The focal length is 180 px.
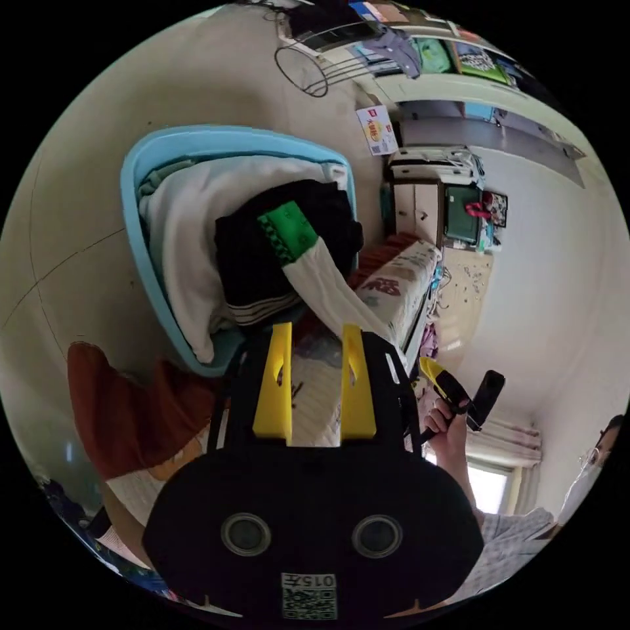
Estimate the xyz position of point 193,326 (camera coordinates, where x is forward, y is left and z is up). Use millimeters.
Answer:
(286, 225, -9)

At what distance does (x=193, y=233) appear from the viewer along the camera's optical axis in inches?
10.55

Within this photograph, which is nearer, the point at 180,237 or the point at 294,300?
the point at 180,237

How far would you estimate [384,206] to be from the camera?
1.323 metres

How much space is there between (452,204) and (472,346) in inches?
65.98

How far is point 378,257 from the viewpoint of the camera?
988 mm

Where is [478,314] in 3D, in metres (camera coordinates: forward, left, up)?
(1.606, -1.807, 0.076)

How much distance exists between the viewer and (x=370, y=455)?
0.157 ft

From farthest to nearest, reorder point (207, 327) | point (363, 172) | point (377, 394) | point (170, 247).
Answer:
point (363, 172)
point (207, 327)
point (170, 247)
point (377, 394)

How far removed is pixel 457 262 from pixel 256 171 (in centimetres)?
194.8

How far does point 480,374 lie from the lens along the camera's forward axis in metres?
1.855

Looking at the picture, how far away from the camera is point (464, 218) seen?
1115 mm

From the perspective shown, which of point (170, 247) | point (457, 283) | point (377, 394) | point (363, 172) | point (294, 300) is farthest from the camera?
point (457, 283)

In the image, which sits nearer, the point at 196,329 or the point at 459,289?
the point at 196,329

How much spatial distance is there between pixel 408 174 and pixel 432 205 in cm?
34.9

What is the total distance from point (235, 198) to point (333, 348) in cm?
39.0

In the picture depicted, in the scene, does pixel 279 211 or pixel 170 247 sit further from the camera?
pixel 279 211

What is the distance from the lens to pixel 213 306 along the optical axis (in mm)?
342

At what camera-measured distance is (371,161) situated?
1056 millimetres

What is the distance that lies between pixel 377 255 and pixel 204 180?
3.118ft

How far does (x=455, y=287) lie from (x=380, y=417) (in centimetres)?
215.4

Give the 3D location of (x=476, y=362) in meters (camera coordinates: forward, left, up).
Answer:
(1.844, -2.063, -0.540)

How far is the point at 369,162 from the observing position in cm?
104.0
